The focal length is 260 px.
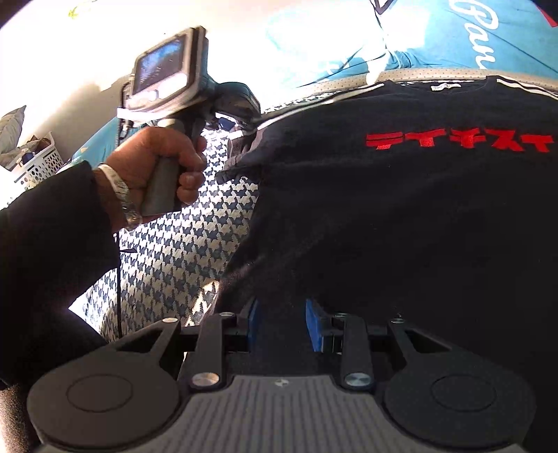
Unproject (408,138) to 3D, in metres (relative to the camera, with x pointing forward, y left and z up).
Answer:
(0.229, -0.131, 0.107)

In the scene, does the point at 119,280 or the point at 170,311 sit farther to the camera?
the point at 119,280

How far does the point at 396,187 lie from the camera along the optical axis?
0.200m

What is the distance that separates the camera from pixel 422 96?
25.7cm

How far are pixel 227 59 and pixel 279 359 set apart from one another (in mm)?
581

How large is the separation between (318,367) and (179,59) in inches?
10.77

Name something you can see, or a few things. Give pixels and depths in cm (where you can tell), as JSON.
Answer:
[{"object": "houndstooth cover", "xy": [182, 251], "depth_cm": 28.6}, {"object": "dark sleeve", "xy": [52, 244]}, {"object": "white laundry basket", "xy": [38, 166]}, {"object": "black T-shirt", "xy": [400, 209], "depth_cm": 18.4}]

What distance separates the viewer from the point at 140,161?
190 millimetres

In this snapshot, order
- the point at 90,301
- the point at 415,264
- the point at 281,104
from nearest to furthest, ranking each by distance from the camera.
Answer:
the point at 415,264 → the point at 90,301 → the point at 281,104

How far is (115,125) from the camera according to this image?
0.587 metres

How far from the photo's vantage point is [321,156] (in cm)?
26.9

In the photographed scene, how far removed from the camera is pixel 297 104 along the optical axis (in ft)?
1.327

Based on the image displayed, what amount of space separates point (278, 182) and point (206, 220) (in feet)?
0.331

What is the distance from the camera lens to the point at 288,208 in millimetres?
232

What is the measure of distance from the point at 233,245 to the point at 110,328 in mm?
200

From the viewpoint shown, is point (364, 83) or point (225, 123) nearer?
point (225, 123)

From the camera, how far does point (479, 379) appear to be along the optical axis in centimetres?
4.6

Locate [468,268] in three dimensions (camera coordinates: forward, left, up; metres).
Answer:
(0.133, -0.118, -0.017)
